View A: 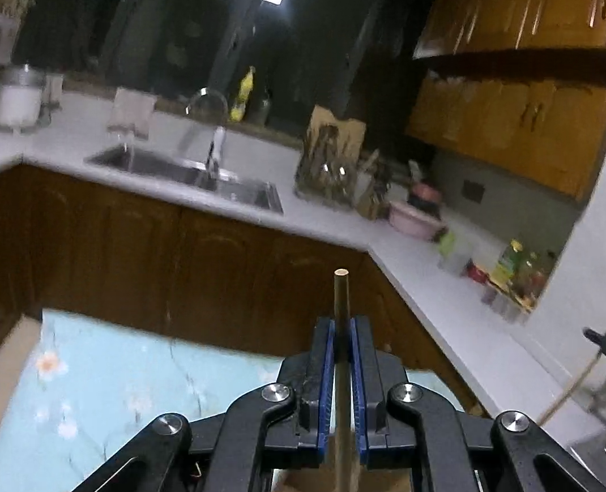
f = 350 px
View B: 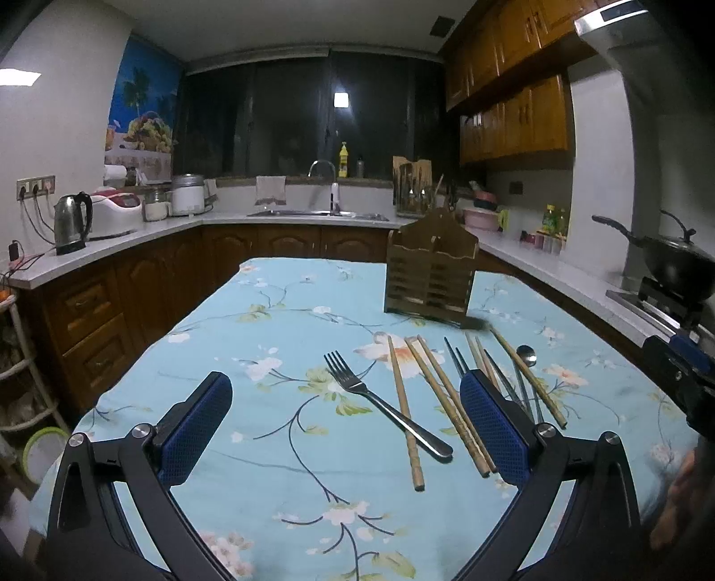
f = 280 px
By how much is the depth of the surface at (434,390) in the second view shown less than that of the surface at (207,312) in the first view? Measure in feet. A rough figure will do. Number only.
4

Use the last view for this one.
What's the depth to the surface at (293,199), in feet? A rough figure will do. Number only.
6

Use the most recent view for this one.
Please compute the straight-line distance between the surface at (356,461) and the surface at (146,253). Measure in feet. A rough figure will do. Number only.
4

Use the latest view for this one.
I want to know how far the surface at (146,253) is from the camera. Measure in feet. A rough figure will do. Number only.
3

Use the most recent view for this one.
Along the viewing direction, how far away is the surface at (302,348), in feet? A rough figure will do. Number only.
1

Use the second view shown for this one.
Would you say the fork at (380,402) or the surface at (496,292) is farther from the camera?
surface at (496,292)

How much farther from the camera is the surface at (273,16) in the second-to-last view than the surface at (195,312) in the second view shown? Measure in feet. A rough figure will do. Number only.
4

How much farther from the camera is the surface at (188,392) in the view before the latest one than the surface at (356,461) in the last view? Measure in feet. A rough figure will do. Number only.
1

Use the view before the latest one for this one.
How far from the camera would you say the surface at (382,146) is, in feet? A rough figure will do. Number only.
6

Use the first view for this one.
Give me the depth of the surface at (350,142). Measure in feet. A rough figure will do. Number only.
5

